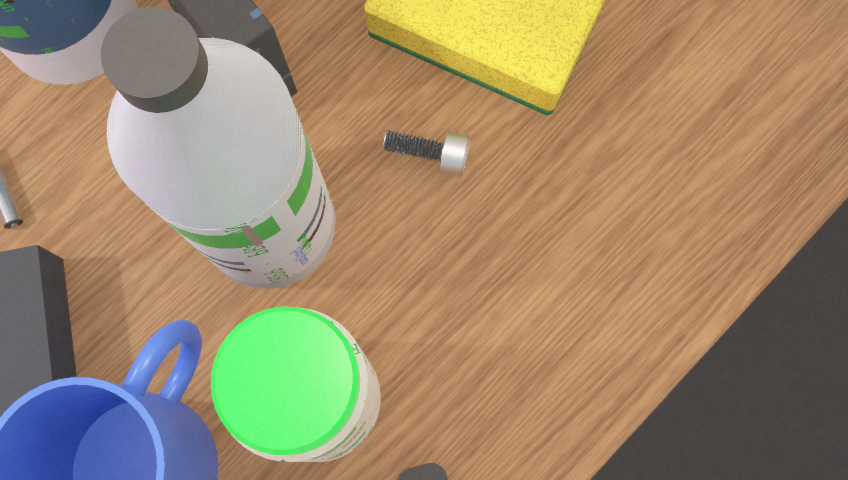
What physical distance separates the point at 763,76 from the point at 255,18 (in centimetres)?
27.2

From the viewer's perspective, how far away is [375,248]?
0.51 m

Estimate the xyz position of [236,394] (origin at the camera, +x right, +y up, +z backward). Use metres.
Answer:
(-0.072, -0.059, -0.376)

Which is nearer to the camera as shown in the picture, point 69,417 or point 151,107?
point 151,107

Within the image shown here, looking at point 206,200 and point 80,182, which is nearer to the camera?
point 206,200

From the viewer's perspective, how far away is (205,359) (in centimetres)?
49.8

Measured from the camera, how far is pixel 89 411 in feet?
1.53

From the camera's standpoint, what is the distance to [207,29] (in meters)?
0.45

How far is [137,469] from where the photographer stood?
482mm

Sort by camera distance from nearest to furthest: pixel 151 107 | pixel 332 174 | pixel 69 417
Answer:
pixel 151 107 → pixel 69 417 → pixel 332 174

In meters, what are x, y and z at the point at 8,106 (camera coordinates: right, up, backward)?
(-0.224, 0.072, -0.530)

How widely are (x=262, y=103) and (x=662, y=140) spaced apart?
9.95 inches

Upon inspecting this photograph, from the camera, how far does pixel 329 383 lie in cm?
37.6

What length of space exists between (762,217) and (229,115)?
302 millimetres

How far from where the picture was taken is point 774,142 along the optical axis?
0.52 meters

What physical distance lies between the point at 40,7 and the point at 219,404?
0.696 ft

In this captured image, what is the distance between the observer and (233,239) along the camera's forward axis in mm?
396
